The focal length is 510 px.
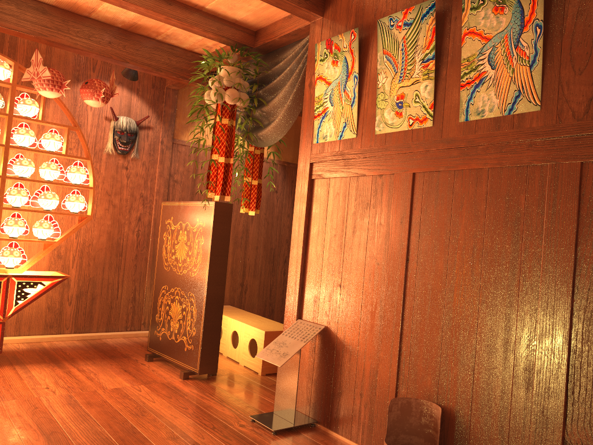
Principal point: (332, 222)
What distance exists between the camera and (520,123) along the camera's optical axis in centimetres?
207

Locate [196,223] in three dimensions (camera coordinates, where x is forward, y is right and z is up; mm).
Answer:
(3710, -984, -10)

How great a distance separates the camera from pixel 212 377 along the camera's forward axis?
3665 mm

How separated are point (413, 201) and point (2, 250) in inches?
122

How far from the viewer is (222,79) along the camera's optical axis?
367cm

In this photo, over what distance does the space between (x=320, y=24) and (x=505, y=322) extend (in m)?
2.10

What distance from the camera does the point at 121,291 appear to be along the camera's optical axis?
15.7 ft

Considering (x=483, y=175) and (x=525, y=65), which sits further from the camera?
(x=483, y=175)

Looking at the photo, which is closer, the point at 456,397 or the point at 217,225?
the point at 456,397

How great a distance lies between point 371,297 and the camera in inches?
104

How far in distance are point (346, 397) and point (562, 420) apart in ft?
3.85

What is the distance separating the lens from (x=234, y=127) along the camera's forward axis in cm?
379

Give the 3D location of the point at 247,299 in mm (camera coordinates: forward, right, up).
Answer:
(5661, -938, -849)

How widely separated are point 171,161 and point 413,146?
10.7 ft

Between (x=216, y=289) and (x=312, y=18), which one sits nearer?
(x=312, y=18)

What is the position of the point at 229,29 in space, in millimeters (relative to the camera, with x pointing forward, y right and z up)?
(3628, -732, 1365)

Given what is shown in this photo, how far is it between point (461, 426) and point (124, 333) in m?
3.53

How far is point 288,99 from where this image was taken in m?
3.52

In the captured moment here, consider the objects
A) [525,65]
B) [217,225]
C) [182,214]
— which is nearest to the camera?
[525,65]

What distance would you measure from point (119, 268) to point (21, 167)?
1.38 meters

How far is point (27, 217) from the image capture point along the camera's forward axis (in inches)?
168

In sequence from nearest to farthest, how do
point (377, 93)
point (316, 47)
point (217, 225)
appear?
1. point (377, 93)
2. point (316, 47)
3. point (217, 225)

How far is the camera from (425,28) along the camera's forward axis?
2.45m
